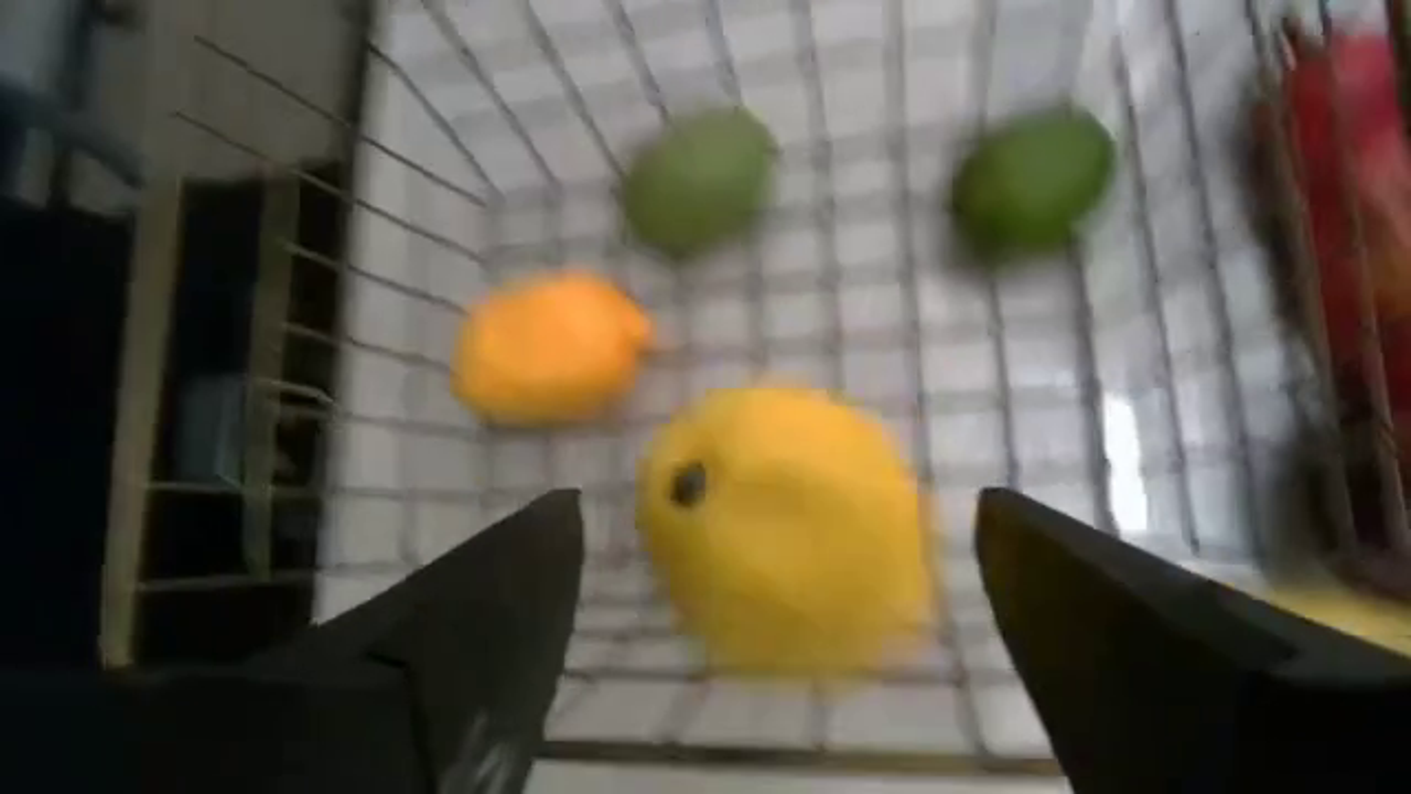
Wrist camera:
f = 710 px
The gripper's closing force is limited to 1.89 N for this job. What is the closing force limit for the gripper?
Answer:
1.89 N
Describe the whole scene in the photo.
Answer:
A wire basket on a pale surface holds two green, lime-like items, an orange-yellow lemon-like item and a larger yellow rounded item with a dark spot. Two dark gripper jaws reach in from the bottom, on either side of the yellow item. Something red is partly visible at the right edge, and the picture is blurry.
Let's figure out how wide the orange-yellow lemon at (552,347) is. Reply in plain English.
Answer:
The real width of the orange-yellow lemon at (552,347) is roughly 6.5 centimetres.
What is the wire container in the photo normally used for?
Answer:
Holding or carrying items
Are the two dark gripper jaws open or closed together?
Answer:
Open
